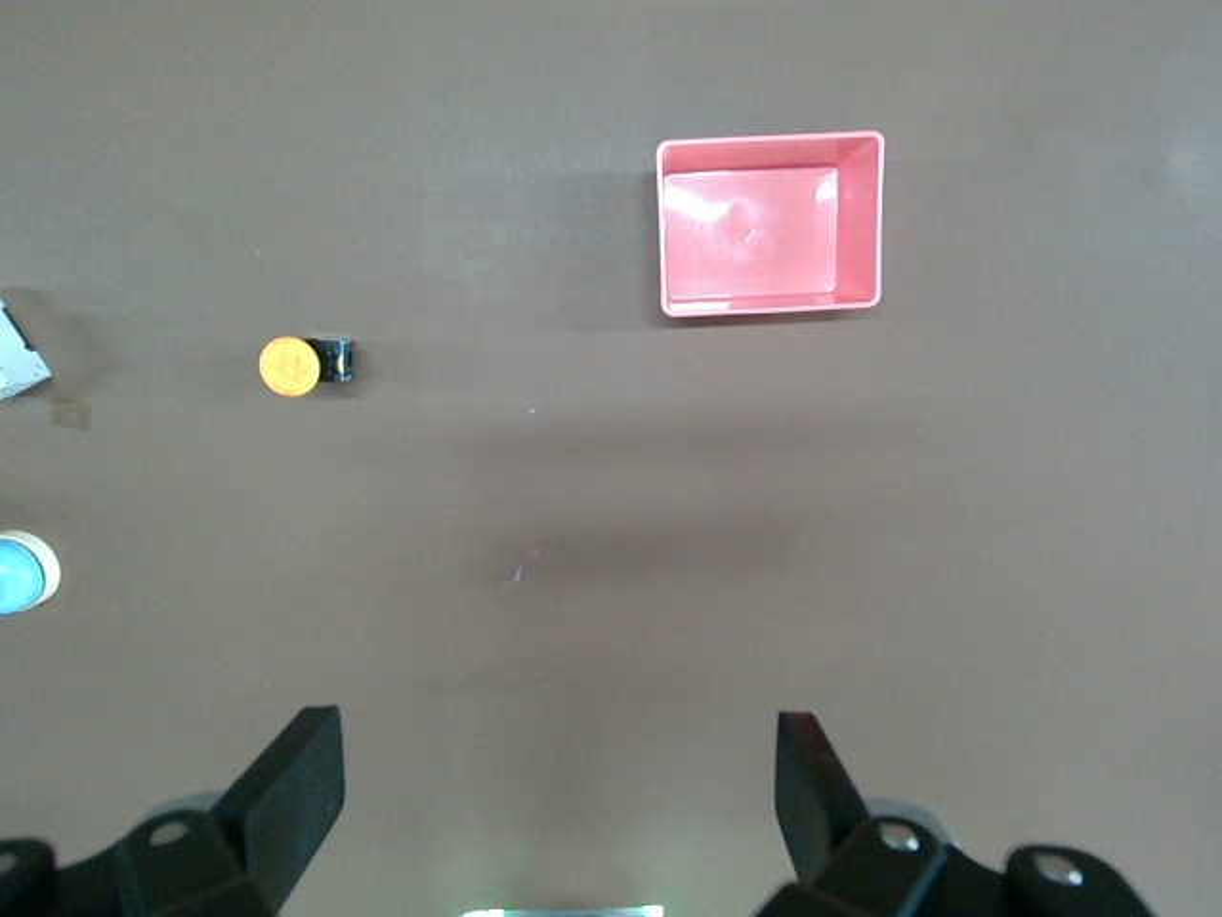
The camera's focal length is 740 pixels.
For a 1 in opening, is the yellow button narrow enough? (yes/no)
No
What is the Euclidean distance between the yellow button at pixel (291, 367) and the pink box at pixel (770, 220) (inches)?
13.8 in
